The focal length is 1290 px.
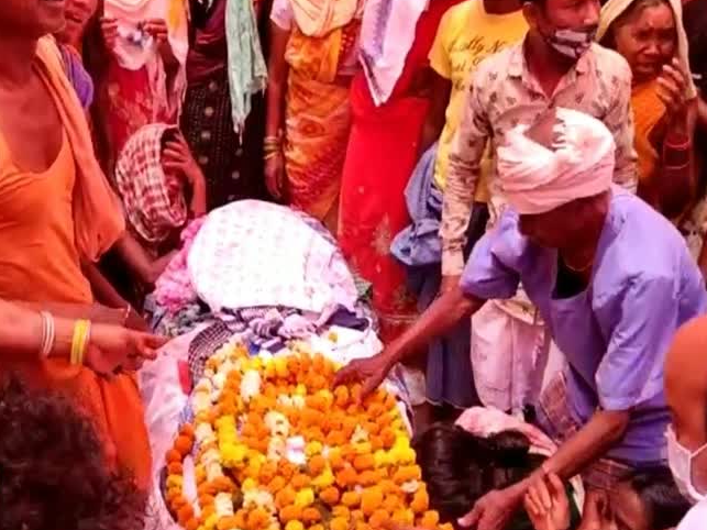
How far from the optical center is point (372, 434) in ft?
8.78

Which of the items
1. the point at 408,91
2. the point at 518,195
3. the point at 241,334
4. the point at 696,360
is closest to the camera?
the point at 696,360

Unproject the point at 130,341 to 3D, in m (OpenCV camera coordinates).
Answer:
(-0.40, 0.14, 2.31)

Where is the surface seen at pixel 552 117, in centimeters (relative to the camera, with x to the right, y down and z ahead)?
(37, -28, 244)

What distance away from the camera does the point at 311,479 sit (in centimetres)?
253

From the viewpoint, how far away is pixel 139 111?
4.03m

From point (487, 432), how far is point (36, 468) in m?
1.26

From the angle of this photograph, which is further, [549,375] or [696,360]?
[549,375]

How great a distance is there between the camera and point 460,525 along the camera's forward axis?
2410 mm

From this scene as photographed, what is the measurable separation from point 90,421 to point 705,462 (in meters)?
0.84

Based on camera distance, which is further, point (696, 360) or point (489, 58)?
point (489, 58)

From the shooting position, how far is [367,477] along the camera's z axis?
2.54 m

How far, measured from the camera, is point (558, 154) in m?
2.34

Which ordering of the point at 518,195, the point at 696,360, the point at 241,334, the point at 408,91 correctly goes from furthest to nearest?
1. the point at 408,91
2. the point at 241,334
3. the point at 518,195
4. the point at 696,360

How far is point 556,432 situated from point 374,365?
42 centimetres

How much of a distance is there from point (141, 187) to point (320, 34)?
0.72 meters

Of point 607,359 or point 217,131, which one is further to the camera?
point 217,131

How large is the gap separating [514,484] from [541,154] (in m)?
0.62

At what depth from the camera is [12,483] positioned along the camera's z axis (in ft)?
5.14

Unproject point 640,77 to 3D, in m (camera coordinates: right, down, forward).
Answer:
(0.77, -0.50, 3.47)

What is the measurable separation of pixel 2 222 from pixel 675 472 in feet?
3.91

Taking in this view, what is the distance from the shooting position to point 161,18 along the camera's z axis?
157 inches

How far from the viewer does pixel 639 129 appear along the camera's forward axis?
11.4ft
